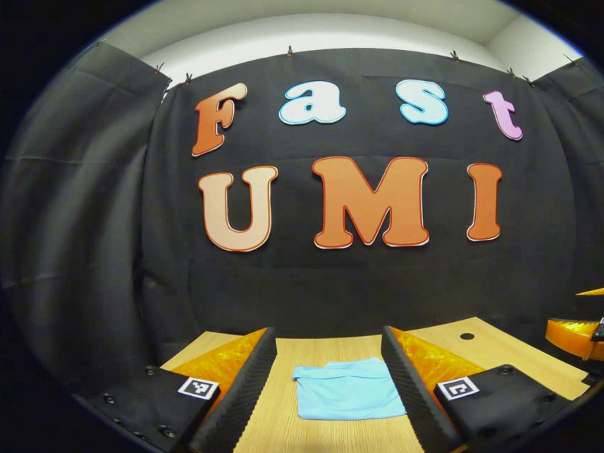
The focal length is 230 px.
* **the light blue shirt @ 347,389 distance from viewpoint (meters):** 0.399
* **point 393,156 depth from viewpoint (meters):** 0.676
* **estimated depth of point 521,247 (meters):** 0.559
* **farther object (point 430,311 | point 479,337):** point 430,311
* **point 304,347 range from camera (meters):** 0.668
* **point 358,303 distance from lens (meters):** 0.727
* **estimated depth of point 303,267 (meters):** 0.740
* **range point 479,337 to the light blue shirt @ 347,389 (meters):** 0.491
